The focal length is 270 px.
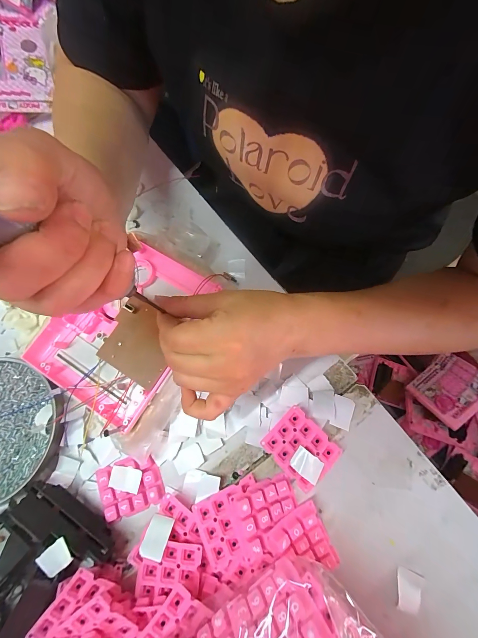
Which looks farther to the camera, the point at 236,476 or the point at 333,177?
the point at 236,476

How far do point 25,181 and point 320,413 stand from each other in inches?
10.74

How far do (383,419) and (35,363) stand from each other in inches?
13.61

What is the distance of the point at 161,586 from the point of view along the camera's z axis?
0.225 m

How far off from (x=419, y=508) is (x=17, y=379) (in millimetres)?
412

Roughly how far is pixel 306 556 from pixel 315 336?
18.6 cm

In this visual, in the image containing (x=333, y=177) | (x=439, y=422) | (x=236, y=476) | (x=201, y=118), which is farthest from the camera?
(x=439, y=422)

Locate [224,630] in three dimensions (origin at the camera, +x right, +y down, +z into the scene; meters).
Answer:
(-0.010, 0.215, 0.191)

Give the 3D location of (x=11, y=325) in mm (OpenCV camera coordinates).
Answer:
(-263, 7, 319)

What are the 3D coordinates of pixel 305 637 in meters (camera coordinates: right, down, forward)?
(0.042, 0.199, 0.173)

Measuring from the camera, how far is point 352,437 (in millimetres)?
264

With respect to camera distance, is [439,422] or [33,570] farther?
[439,422]

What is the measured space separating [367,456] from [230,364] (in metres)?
0.179

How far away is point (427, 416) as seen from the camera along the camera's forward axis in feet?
2.686

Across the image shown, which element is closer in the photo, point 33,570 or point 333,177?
point 333,177

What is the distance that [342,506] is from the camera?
0.819ft

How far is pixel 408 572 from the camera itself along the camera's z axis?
234 millimetres

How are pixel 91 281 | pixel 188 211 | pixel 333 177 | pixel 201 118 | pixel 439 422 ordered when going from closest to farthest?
1. pixel 91 281
2. pixel 333 177
3. pixel 201 118
4. pixel 188 211
5. pixel 439 422

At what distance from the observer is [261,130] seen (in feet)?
0.670

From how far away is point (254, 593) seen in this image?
19.6 cm

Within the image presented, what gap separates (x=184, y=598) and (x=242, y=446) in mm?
116

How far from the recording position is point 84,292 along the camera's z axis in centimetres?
13.3

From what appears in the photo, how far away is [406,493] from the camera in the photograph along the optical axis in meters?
0.253
